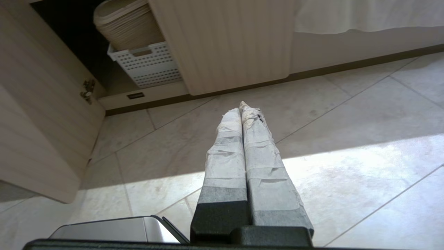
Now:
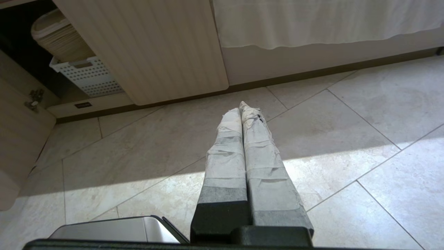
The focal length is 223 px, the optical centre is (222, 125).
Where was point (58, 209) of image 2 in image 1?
[120, 202]
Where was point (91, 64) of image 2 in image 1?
[151, 51]
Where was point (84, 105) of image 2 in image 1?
[137, 95]
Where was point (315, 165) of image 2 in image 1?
[394, 150]
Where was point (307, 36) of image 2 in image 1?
[381, 20]
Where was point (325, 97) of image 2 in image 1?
[389, 84]
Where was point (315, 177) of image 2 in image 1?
[396, 163]
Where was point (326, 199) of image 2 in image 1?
[414, 184]
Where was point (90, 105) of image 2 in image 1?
[143, 95]
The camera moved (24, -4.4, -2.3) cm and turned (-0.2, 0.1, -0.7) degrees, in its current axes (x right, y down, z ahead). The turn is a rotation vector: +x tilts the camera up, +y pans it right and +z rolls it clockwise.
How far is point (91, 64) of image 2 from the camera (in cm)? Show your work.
Match in image 1: (151, 51)
Lens distortion: small
Corrected for the turn = (151, 51) rotated by (0.2, -0.1, 0.7) degrees = (151, 49)
Shift in x = 151 − 91 = 60 px
Pixels from centre = 151 − 222 = -71 px
Depth = (focal length × move right − pixels from centre × move ahead) ÷ shift = (223 × 24 − (-71) × (-2.3)) ÷ 60 = (5352 − 163.3) ÷ 60 = 5188.7 ÷ 60 = 86.5 cm
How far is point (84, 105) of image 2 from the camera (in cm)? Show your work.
Match in image 1: (137, 95)
Lens distortion: small
Corrected for the turn = (137, 95) rotated by (0.2, -0.1, 0.7) degrees = (137, 93)
Shift in x = 137 − 84 = 53 px
Pixels from centre = 137 − 222 = -85 px
Depth = (focal length × move right − pixels from centre × move ahead) ÷ shift = (223 × 24 − (-85) × (-2.3)) ÷ 53 = (5352 − 195.5) ÷ 53 = 5156.5 ÷ 53 = 97.3 cm
